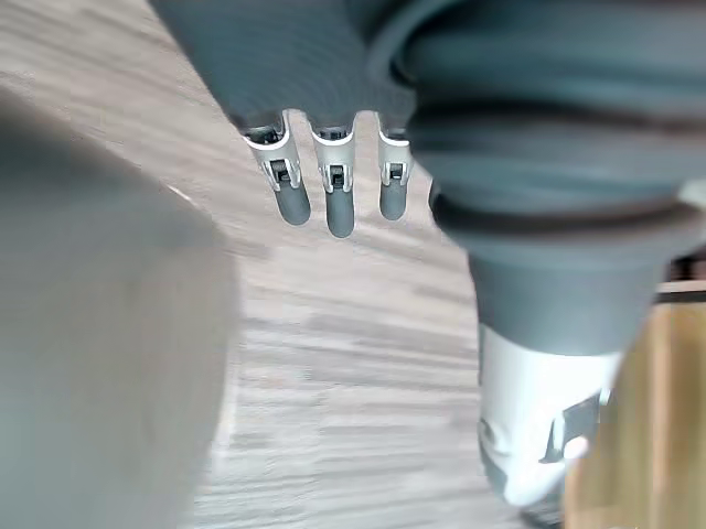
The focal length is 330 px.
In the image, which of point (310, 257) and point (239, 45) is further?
point (310, 257)

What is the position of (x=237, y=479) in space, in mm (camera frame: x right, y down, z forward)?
(-194, 320, 518)

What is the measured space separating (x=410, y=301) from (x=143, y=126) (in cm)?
55.1

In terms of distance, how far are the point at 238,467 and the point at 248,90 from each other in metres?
0.58

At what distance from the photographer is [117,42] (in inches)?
18.72

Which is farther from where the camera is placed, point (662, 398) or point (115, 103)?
point (662, 398)

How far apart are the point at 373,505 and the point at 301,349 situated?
13.20 inches

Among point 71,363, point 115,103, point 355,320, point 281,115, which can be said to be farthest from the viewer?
point 355,320

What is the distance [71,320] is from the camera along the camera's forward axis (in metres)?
0.14

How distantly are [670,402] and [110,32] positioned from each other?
1145mm

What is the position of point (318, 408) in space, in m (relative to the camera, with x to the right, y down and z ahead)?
(-0.079, 0.239, 0.593)

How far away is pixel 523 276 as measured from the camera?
0.209 feet

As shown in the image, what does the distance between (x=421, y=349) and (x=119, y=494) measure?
61.4 cm

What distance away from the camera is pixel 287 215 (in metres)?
0.18

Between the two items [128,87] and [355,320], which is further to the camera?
[355,320]

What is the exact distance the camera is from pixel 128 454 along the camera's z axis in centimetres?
15.8

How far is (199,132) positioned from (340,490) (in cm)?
65.6

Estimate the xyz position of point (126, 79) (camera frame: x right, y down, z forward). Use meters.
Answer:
(-0.341, -0.281, 0.479)

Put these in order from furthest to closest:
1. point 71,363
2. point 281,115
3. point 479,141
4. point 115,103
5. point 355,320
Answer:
point 355,320, point 115,103, point 71,363, point 281,115, point 479,141

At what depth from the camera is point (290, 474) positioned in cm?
55.9

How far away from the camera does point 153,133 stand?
1.609ft

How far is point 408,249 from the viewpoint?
2.338ft

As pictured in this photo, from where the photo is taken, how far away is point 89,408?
0.14 metres
